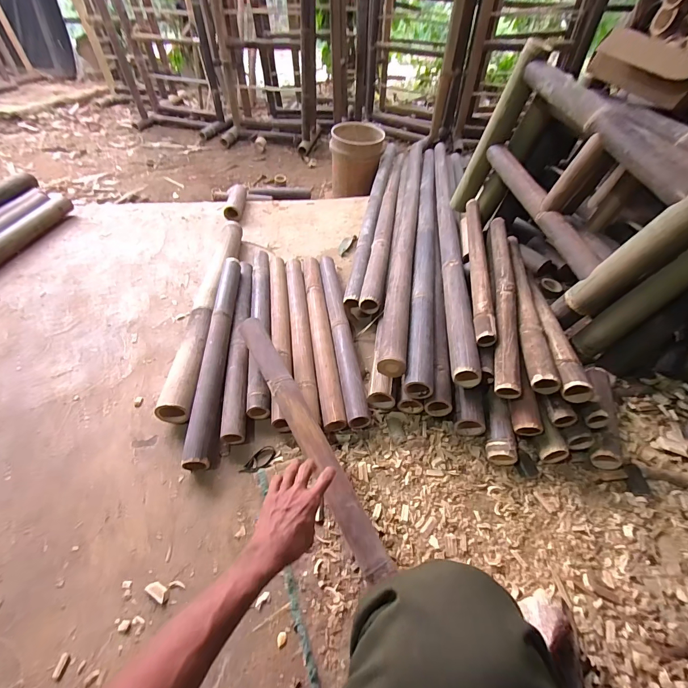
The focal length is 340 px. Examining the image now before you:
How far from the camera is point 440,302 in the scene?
0.971 meters

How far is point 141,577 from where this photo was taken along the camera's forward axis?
23.41 inches

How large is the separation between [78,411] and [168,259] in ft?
2.104

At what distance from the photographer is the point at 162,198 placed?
2038 millimetres

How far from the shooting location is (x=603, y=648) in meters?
0.532

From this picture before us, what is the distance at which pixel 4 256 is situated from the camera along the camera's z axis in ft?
3.889

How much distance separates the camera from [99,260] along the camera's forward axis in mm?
1239

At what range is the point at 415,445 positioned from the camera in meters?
0.759

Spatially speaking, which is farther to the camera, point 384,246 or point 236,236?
point 236,236

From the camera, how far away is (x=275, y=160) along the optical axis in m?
2.439

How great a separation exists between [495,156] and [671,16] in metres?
0.695

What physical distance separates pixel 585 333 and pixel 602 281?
0.158 meters

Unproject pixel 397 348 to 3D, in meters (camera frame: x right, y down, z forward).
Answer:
(0.120, 0.009, 0.760)

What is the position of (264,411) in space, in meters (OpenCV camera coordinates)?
(-0.183, 0.156, 0.787)

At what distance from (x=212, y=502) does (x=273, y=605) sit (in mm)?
221

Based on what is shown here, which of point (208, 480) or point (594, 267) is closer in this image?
point (208, 480)

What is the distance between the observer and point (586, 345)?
88.2cm

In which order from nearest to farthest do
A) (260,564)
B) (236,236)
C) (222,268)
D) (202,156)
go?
(260,564), (222,268), (236,236), (202,156)

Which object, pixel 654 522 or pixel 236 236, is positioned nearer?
pixel 654 522

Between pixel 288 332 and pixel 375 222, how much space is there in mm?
653

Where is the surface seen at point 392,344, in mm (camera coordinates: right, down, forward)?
(108, 0, 760)

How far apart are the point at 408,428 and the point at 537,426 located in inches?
10.44

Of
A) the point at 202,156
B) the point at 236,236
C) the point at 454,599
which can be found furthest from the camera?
the point at 202,156
